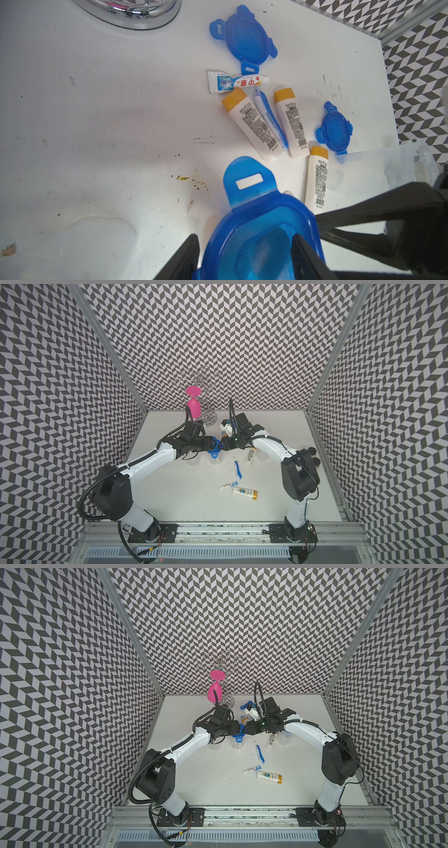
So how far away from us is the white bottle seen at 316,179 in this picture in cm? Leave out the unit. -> 28.6
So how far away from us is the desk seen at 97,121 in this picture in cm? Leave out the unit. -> 17.9
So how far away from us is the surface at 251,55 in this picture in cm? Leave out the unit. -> 27.3
